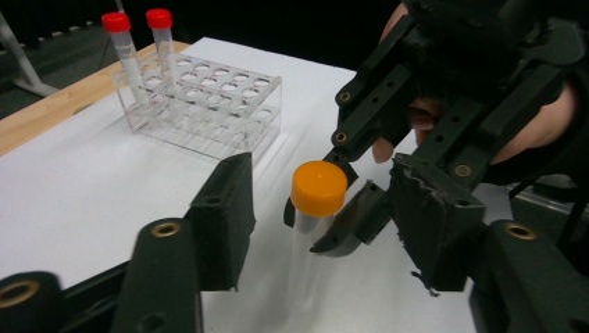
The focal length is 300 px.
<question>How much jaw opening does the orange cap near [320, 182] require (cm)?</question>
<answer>about 2.0 cm</answer>
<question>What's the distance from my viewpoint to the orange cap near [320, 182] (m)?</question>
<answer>about 0.114 m</answer>
